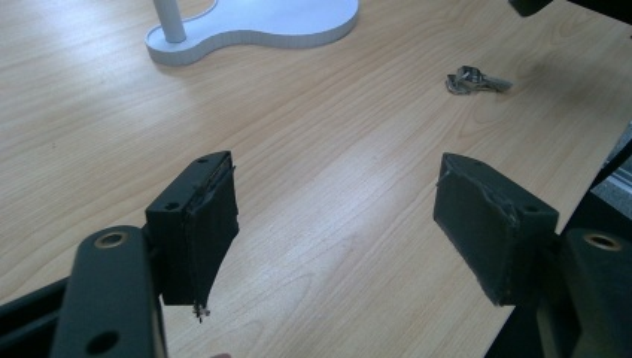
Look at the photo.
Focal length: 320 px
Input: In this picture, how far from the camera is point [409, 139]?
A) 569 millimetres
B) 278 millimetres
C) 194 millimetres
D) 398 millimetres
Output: B
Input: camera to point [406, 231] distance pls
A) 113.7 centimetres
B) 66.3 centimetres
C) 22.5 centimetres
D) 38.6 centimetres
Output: C
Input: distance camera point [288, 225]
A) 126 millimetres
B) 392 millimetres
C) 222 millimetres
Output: C
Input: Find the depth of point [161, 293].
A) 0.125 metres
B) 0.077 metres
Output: B
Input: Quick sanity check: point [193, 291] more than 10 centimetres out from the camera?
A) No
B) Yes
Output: A
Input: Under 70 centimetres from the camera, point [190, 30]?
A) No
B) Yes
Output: B
